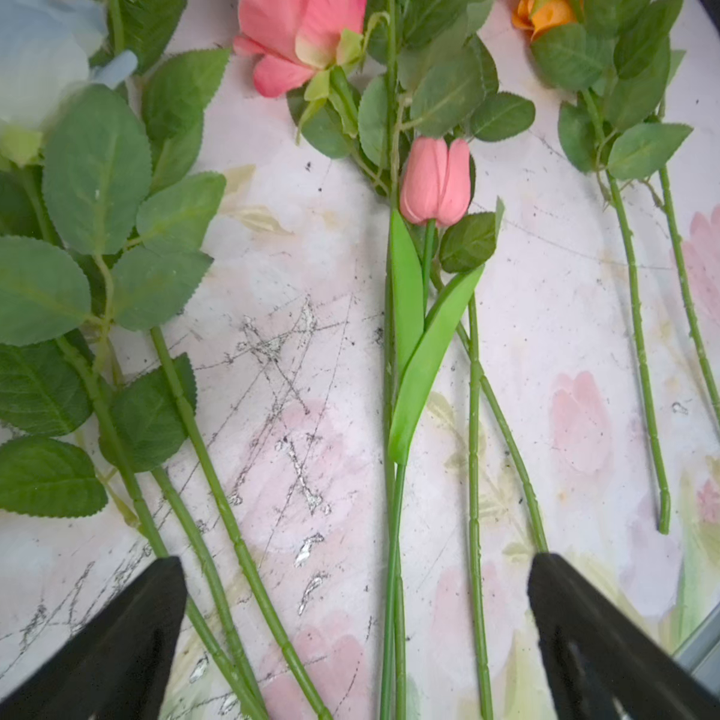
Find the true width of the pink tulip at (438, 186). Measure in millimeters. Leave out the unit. 35
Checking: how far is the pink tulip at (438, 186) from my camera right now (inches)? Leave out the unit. 8.0
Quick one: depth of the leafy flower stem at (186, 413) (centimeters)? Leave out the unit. 18.6
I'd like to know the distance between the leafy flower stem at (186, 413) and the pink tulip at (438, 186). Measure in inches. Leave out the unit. 6.3
